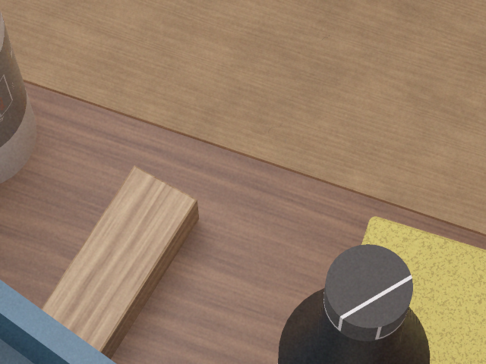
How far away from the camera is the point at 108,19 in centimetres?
152.5

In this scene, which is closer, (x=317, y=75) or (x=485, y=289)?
(x=485, y=289)

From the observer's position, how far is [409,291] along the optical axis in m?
0.56

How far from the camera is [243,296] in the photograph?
2.624ft

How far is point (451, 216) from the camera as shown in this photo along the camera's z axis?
4.767 feet

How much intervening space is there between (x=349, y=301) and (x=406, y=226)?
23.4 cm

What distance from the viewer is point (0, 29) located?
0.71 meters

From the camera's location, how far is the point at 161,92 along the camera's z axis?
149.8cm

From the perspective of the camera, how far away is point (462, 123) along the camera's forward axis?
4.870 ft

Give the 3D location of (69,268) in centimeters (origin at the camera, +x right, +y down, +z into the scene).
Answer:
(-8.2, 4.1, 77.5)

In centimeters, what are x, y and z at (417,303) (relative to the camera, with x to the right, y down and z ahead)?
(8.2, 5.7, 77.2)

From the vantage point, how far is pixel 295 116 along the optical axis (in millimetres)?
1488

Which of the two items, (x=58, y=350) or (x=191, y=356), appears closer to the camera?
(x=58, y=350)

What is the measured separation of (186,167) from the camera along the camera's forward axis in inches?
32.45

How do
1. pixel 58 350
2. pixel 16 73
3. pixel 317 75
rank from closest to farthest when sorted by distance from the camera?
pixel 58 350 < pixel 16 73 < pixel 317 75

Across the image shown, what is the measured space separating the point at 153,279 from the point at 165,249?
0.72 inches

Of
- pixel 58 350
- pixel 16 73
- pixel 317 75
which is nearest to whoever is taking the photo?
pixel 58 350

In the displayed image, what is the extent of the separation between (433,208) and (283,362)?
830mm

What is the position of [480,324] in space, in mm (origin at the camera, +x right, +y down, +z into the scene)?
(111, 67, 769)

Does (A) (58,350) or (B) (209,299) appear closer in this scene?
(A) (58,350)

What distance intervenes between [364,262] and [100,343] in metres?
0.23

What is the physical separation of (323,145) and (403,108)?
8.1 centimetres

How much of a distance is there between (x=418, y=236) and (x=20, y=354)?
0.20 meters
